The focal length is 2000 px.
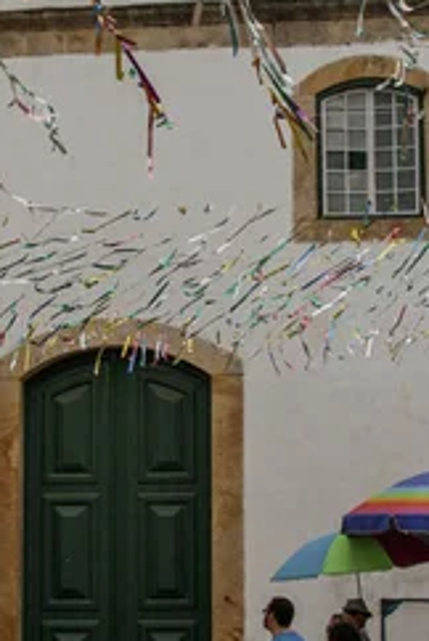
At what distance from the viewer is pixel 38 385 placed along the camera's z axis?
14336 mm

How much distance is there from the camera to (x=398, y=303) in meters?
13.9

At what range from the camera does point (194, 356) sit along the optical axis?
14.1 meters

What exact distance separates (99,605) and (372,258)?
3.07m

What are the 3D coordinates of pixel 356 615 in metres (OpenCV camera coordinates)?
(0.82, 1.70, 11.83)

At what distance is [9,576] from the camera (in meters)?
14.0

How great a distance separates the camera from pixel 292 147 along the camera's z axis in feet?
46.4

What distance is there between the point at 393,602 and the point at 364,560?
59cm

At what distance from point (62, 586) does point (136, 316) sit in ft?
6.41

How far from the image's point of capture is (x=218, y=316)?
14.1m

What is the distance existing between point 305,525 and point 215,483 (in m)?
0.68

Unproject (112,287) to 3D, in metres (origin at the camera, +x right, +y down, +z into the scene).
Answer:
(-0.72, -0.23, 14.17)

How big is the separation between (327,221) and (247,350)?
1066 mm

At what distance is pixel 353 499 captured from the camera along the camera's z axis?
45.5 feet

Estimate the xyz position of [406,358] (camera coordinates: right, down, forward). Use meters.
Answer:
(1.32, 0.26, 13.93)

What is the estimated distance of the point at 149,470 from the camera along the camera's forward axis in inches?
560

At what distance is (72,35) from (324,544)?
4.33 meters

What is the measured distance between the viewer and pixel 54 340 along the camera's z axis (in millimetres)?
14175
